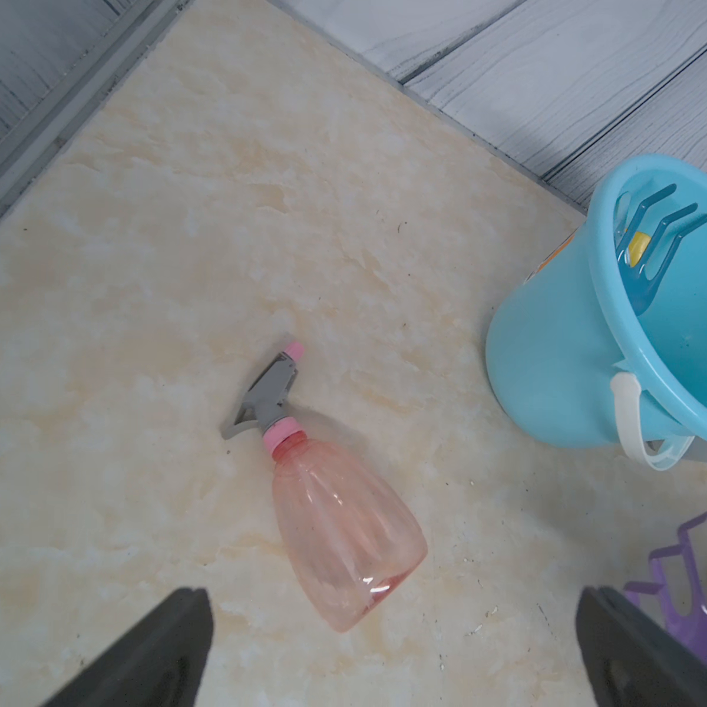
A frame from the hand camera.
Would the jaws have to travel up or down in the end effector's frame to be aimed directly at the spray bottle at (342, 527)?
down
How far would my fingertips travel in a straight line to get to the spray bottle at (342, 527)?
161 mm
